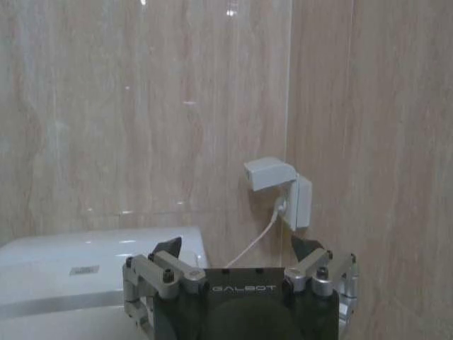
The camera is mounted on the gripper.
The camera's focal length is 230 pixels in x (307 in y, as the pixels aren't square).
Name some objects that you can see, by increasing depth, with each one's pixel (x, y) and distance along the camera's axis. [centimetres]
1. white toilet: [67, 287]; 34.8 cm
2. white wall socket cover: [263, 173]; 54.2 cm
3. white power cord: [279, 207]; 59.2 cm

